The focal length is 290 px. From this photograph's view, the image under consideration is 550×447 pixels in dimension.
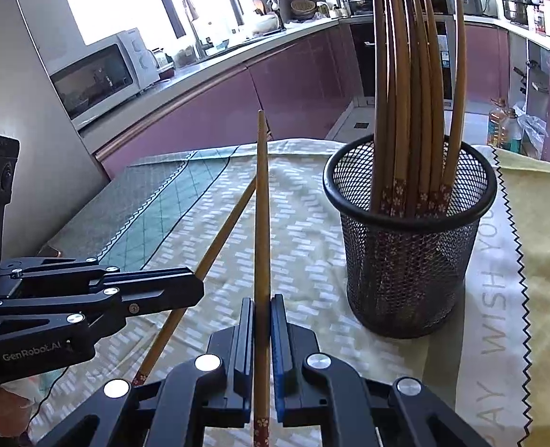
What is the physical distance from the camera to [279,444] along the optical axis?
0.131 meters

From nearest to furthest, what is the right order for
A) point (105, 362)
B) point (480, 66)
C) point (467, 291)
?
point (467, 291) → point (105, 362) → point (480, 66)

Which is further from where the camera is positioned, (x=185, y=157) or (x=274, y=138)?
(x=274, y=138)

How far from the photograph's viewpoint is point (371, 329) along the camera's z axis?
0.563 ft

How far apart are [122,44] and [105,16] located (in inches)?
27.29

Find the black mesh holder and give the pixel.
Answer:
(410, 248)

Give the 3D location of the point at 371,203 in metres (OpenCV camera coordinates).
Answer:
(0.057, -0.012, 0.165)

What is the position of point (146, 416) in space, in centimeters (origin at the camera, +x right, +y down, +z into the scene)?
(-3.4, 5.2, 6.1)

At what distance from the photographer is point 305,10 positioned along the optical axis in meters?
2.145

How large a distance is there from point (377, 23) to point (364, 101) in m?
2.405

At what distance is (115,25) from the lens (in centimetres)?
112.6

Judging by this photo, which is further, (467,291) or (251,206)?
(251,206)

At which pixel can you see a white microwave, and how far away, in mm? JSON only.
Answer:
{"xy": [100, 76], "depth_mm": 737}

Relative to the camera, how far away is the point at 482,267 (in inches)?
6.97

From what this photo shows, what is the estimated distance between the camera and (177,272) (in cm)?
14.8

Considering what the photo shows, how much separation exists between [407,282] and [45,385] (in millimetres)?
318

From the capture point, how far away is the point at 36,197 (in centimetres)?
41.5

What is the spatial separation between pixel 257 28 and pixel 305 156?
191.9 centimetres

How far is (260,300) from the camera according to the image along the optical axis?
0.374 feet
